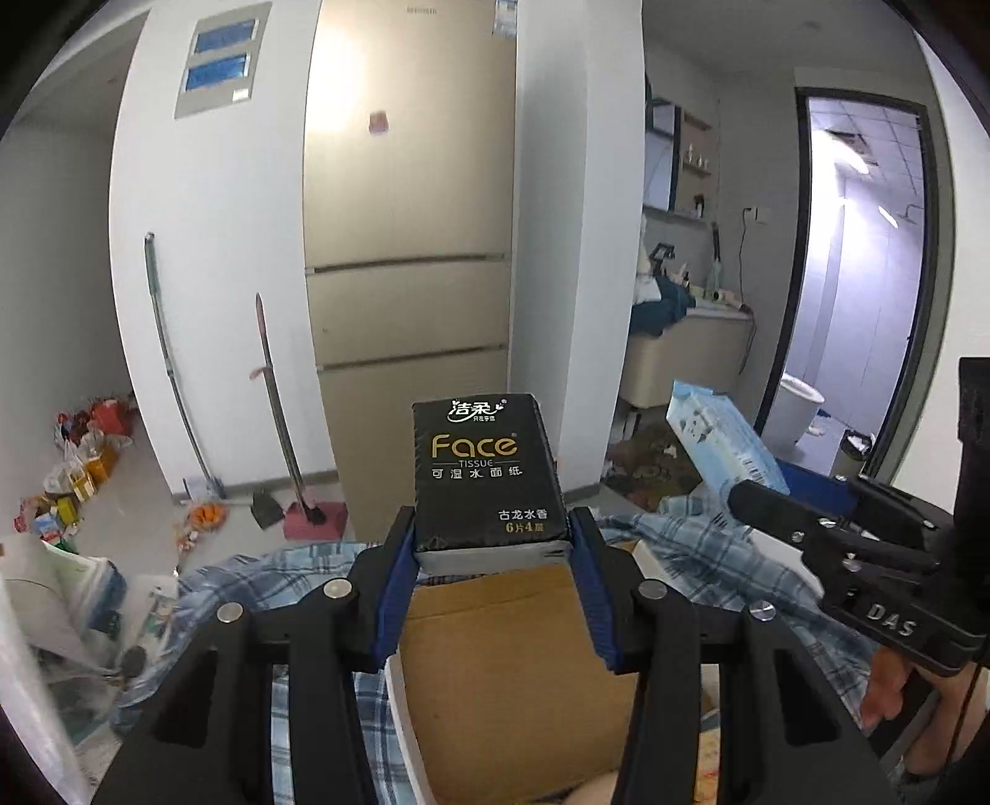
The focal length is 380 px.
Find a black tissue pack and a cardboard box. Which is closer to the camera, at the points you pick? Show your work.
Black tissue pack: pixel (489, 474), depth ≈ 12.3 cm
Cardboard box: pixel (495, 620), depth ≈ 30.2 cm
Depths: 12.3 < 30.2
Closer: black tissue pack
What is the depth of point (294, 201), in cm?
106.5
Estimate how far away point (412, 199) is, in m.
0.786
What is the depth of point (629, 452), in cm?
193.5
